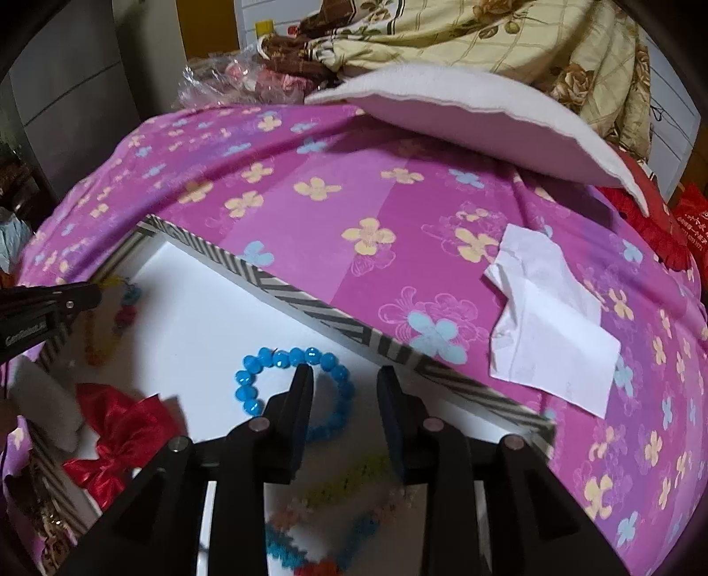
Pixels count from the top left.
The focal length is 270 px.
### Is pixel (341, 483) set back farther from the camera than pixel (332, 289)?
No.

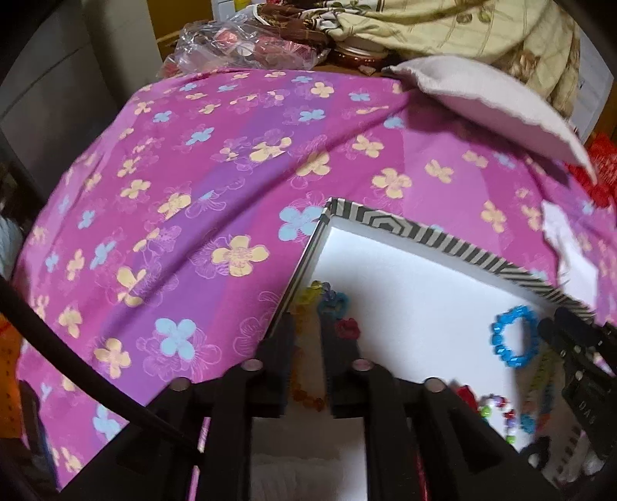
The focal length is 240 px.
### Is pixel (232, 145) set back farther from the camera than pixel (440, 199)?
Yes.

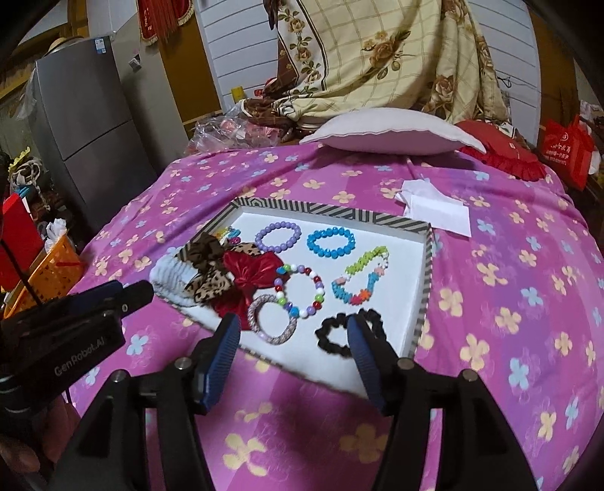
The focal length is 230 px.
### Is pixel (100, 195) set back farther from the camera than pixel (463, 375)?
Yes.

